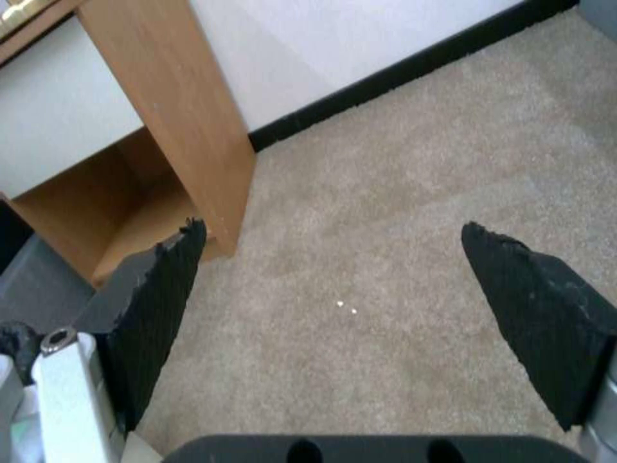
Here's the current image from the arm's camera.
Estimate the distance that separates the spot at pixel <51, 100> and the spot at pixel <69, 125>. [centimeters] Answer in a sentence.
A straight line from the spot at pixel <51, 100> to the spot at pixel <69, 125> would be 3.7 centimetres long.
Estimate the distance that separates the spot at pixel <253, 372> and the spot at pixel <468, 350>. [centimeters] Answer in a sentence.
A straight line from the spot at pixel <253, 372> to the spot at pixel <468, 350> would be 33.1 centimetres long.
Estimate the distance that separates the spot at pixel <351, 242> and the spot at pixel <109, 190>. [centimeters] Answer in a sentence.
A straight line from the spot at pixel <351, 242> to the spot at pixel <109, 190> would be 73.0 centimetres long.
